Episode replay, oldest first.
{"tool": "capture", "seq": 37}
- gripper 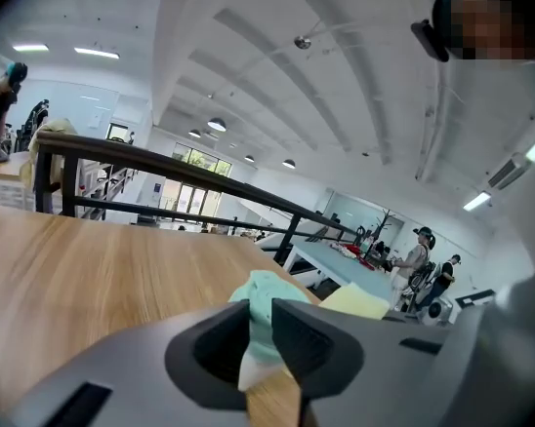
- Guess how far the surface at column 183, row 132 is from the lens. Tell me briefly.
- The surface at column 183, row 132 sits about 5.26m away.
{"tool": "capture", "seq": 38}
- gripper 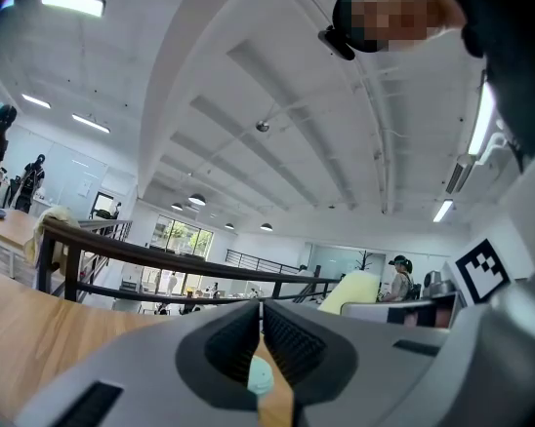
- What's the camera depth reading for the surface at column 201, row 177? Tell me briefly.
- 5.03m.
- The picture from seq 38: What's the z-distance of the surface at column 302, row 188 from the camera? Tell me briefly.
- Around 4.94m.
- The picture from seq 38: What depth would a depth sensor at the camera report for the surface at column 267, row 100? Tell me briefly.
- The camera is 2.35m from the surface at column 267, row 100.
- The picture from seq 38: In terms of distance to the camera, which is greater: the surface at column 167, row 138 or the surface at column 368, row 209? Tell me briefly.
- The surface at column 368, row 209 sits farther back.
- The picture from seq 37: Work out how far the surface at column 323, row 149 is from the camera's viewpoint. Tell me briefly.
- It's 5.48m away.
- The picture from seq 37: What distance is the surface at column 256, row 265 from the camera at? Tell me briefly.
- That's 0.54m.
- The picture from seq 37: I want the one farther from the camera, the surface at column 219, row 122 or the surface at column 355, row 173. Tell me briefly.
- My answer is the surface at column 355, row 173.
